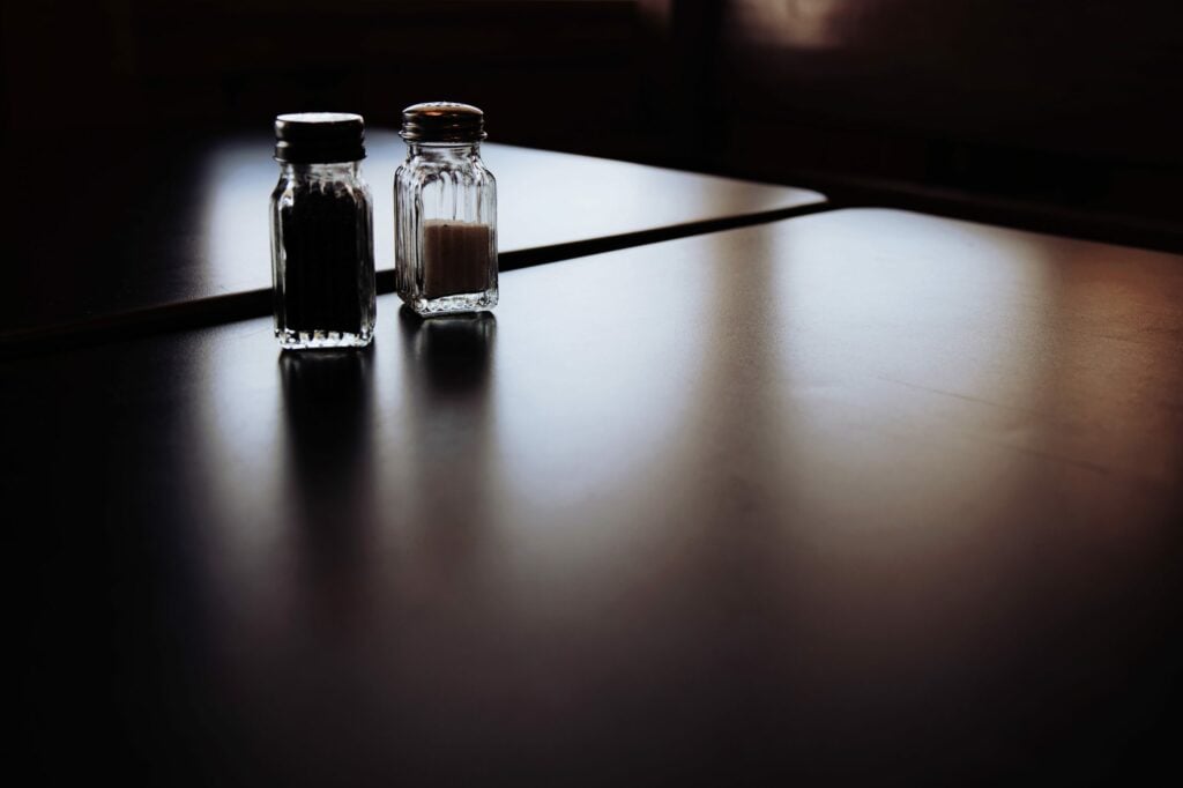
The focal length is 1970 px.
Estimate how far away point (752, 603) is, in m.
0.614
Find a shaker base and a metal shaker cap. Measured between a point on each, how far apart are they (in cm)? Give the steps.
Shaker base: pixel (322, 340), depth ≈ 83.6 cm
Metal shaker cap: pixel (443, 121), depth ≈ 88.0 cm
Difference in the image plane ≈ 11.0 cm
Depth difference = 88.0 − 83.6 = 4.4 cm
Total distance = √(difference in the image plane² + depth difference²) = √(11.0² + 4.4²) = 11.8 cm
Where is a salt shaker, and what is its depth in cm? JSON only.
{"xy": [321, 233], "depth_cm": 83.3}
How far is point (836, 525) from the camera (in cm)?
66.3
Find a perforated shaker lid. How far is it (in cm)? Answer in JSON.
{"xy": [319, 138], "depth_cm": 82.1}
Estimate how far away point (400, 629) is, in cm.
59.8
